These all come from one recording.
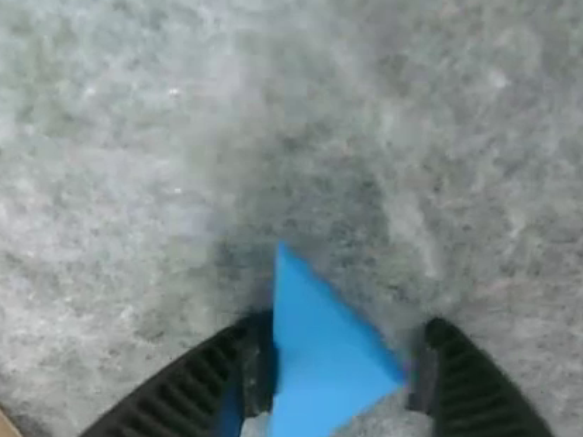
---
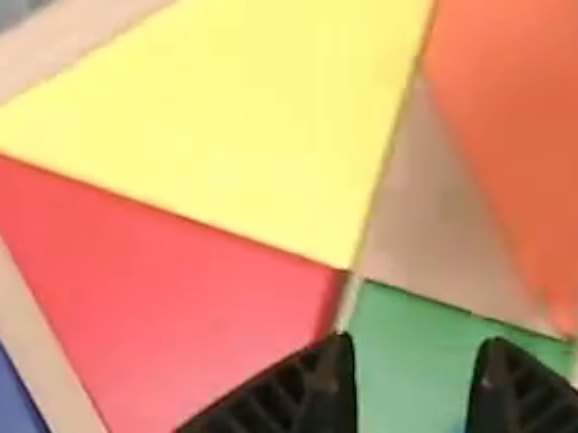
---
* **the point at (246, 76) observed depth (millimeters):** 158
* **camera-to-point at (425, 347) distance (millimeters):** 154
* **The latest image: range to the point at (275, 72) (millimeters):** 156
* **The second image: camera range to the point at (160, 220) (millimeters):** 165
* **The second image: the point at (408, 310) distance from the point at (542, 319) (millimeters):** 22
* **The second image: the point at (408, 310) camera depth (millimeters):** 154
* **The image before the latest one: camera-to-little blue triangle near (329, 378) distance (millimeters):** 123
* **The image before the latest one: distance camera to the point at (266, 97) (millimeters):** 106
